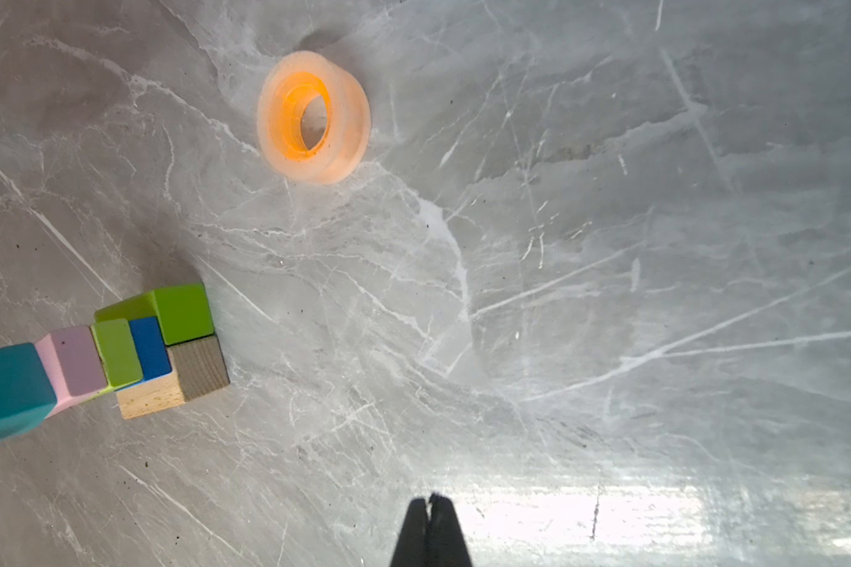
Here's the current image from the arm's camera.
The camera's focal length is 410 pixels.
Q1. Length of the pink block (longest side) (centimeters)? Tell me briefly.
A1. Around 3.2 cm, longest side.

